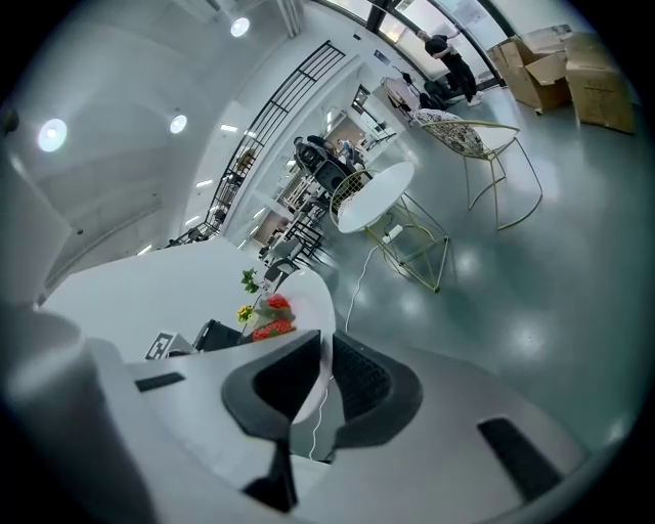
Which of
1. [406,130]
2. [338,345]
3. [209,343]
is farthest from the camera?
[406,130]

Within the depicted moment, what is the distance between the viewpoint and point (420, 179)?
5.690 ft

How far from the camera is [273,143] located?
4.023 metres

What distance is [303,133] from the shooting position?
4.329 metres

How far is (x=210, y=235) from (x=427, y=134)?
7469 millimetres

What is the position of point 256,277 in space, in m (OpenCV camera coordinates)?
(-0.671, 0.174, 1.392)

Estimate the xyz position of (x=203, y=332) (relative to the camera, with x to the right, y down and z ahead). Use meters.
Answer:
(-1.618, 0.949, 1.598)

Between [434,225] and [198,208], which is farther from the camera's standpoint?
[198,208]

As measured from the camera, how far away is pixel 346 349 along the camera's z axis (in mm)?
85

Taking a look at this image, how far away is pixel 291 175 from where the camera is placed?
4.862m

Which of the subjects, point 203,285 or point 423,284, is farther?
point 203,285

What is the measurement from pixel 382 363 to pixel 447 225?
137.0 cm

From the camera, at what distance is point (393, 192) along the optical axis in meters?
0.585

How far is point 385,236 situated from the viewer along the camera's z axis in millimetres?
1582

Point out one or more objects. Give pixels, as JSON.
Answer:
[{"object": "strawberries", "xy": [269, 319]}]

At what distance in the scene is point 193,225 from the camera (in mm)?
5081

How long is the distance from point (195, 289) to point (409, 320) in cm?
322.2

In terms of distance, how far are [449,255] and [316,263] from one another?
2267 millimetres
